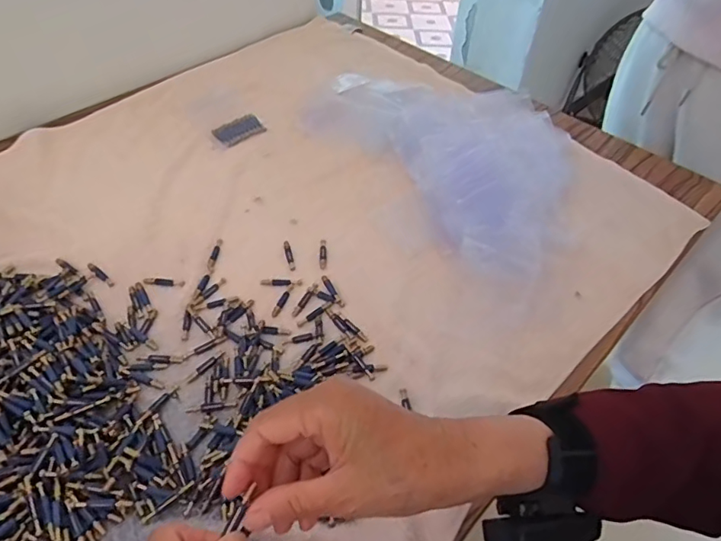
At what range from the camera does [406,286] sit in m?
0.51

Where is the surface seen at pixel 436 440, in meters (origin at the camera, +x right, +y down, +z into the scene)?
(0.040, 0.090, 0.282)

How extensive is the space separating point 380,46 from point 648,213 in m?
0.48

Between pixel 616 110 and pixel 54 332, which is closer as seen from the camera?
pixel 54 332

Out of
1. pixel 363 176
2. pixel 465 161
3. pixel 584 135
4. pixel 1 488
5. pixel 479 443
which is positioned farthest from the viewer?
pixel 584 135

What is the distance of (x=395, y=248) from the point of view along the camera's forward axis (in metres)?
0.55

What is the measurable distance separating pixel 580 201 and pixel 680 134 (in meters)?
0.22

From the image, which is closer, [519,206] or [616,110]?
[519,206]

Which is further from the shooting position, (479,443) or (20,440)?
(20,440)

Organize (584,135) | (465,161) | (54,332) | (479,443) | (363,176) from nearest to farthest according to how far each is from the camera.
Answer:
(479,443)
(54,332)
(465,161)
(363,176)
(584,135)

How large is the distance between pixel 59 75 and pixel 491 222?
531 millimetres

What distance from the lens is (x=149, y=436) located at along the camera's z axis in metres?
0.40

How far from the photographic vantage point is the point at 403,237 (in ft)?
1.85

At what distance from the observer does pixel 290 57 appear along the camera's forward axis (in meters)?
0.80

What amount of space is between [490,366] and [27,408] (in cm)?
37.2

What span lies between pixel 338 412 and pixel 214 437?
18.2 cm

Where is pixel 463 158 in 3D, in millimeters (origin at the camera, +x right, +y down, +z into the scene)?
(106, -115, 545)

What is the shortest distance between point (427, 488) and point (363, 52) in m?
0.70

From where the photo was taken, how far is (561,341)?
19.03 inches

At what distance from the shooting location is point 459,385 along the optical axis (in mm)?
448

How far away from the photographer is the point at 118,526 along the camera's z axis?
0.37m

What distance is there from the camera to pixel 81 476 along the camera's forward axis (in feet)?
1.25

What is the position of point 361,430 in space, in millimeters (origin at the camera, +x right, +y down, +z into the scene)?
(1, 81, 268)
